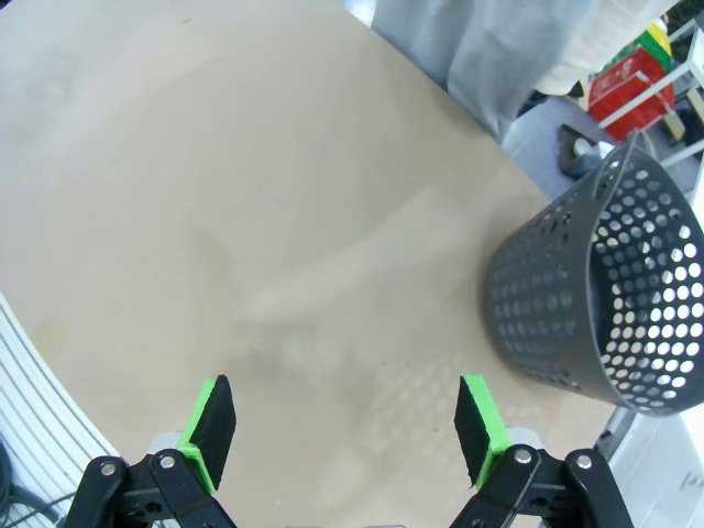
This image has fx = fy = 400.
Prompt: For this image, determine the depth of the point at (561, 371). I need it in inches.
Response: 12.3 inches

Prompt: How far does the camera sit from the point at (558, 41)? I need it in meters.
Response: 0.313 meters

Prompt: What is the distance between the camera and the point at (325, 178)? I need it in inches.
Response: 16.8 inches

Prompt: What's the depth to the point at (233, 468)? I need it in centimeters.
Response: 35.5 centimeters

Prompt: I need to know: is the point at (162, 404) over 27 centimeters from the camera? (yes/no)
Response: yes

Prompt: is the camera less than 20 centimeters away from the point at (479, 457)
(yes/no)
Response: yes

